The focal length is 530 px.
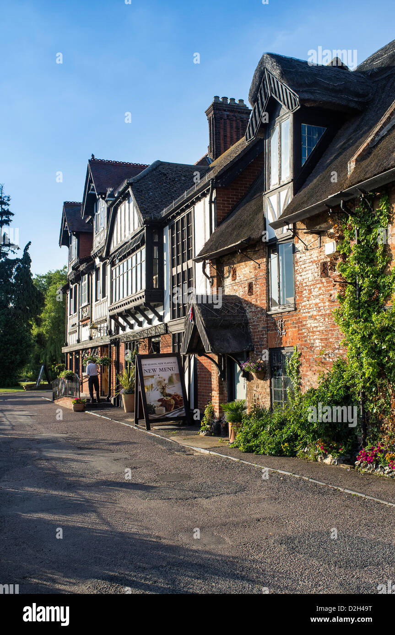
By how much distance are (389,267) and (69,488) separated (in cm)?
640

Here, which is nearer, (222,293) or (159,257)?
(222,293)

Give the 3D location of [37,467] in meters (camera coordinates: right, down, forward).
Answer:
(-3.04, 2.85, 9.98)

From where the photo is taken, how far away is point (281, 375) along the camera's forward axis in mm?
12117

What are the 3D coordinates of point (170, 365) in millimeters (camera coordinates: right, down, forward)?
(-809, 1457, 16031)

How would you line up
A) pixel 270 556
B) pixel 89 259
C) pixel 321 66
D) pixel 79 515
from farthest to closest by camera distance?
pixel 89 259
pixel 321 66
pixel 79 515
pixel 270 556

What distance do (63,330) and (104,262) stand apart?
94.8 ft

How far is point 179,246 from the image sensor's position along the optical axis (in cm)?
1834

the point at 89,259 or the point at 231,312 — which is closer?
the point at 231,312

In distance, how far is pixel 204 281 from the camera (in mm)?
15945

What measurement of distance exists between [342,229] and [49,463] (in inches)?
285

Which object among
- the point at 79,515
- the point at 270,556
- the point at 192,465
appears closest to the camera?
the point at 270,556

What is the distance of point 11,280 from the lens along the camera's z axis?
50406 millimetres

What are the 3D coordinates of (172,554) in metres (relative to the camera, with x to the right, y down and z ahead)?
(-0.25, 2.36, 5.23)

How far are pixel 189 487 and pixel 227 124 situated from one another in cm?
1631

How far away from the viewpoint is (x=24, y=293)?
49.9 m

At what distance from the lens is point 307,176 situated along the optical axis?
1191cm

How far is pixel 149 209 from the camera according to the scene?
819 inches

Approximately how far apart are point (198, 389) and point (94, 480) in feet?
25.0

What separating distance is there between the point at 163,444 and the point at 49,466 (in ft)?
10.8

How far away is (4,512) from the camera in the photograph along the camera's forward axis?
273 inches

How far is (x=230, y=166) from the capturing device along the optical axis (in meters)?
15.1

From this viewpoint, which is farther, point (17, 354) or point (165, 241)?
point (17, 354)
